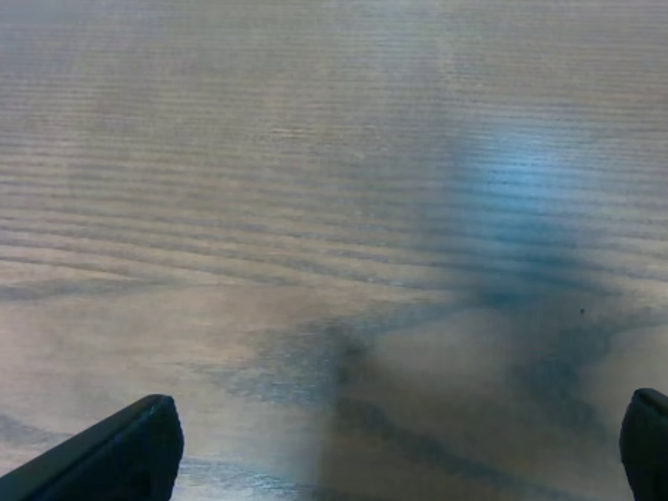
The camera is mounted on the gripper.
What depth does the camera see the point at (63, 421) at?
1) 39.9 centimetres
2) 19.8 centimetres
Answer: 2
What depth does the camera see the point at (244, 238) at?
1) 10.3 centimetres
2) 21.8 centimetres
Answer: 2
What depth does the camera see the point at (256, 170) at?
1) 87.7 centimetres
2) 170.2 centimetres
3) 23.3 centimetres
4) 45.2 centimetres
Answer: 3
